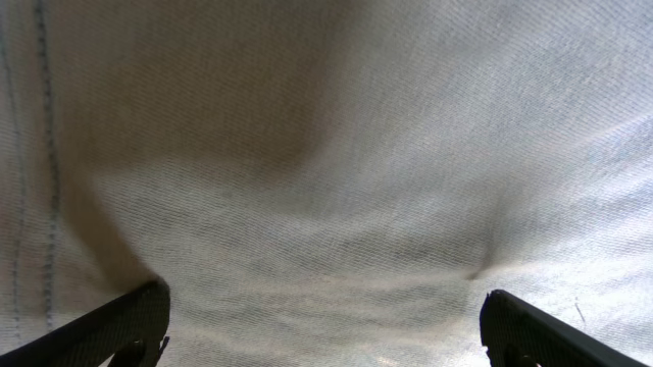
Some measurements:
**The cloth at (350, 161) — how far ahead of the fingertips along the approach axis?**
0.6 cm.

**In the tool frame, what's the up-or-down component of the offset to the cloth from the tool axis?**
Up by 4.1 cm.

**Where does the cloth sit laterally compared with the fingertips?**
Right by 0.7 cm.

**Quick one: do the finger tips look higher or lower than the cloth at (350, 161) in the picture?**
Lower.

